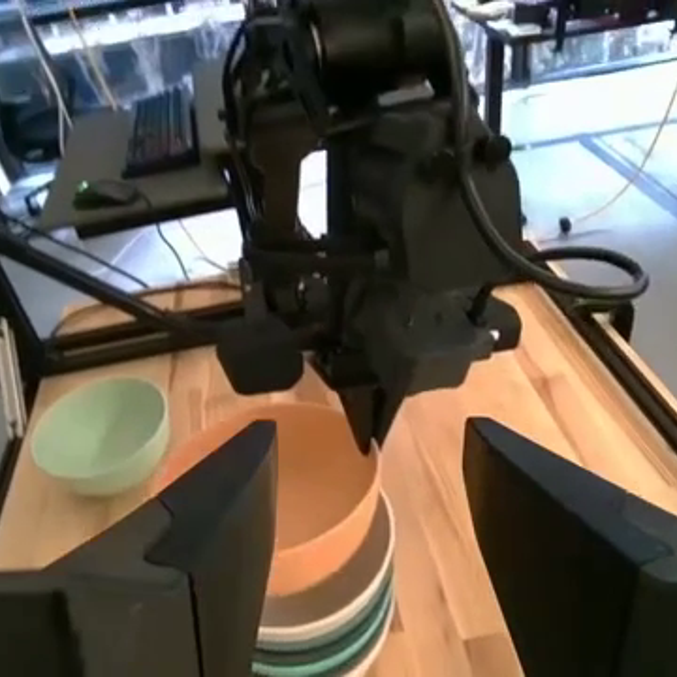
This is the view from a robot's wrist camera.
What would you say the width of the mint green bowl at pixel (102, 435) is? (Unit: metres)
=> 0.151 m.
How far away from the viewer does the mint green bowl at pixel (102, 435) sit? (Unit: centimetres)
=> 71.8 cm.
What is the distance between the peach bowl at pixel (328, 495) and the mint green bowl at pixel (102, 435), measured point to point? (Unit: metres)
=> 0.411 m.
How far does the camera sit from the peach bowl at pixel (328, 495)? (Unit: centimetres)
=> 40.0 cm.
